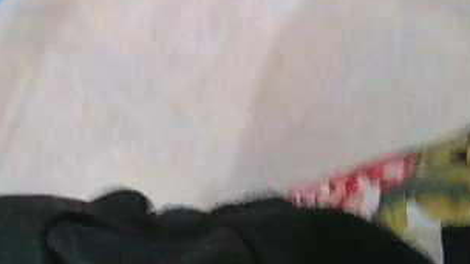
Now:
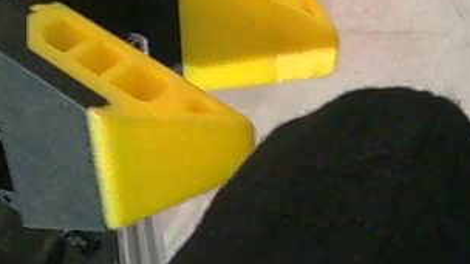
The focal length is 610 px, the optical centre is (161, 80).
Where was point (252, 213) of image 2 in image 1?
on the gripper
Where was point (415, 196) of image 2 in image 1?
on the gripper
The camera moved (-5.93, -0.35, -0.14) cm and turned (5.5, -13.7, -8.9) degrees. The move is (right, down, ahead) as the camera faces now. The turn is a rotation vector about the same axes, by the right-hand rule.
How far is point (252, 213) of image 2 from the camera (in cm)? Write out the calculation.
Match in image 1: it moves with the camera, so can't triangulate
Depth ≈ 7.5 cm
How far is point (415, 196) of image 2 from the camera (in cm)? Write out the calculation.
Match in image 1: it moves with the camera, so can't triangulate
Depth ≈ 7.1 cm
